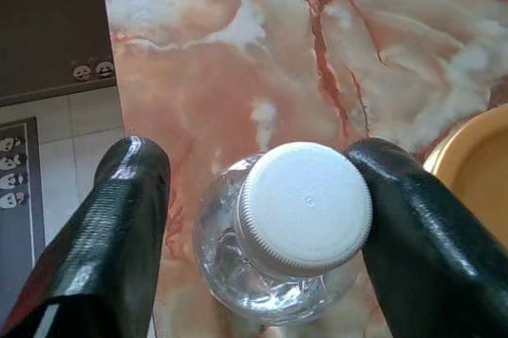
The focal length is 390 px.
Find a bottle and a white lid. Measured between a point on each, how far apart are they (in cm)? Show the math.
Bottle: pixel (282, 226), depth ≈ 7.7 cm
White lid: pixel (304, 218), depth ≈ 7.8 cm
Gap in the image plane ≈ 0.5 cm
Depth gap = 7.8 - 7.7 = 0.1 cm
Straight-line distance = sqrt(gap in the image plane^2 + depth gap^2) = sqrt(0.5^2 + 0.1^2) = 0.5 cm
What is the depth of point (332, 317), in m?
0.197
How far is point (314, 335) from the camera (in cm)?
19.3
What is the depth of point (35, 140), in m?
1.029
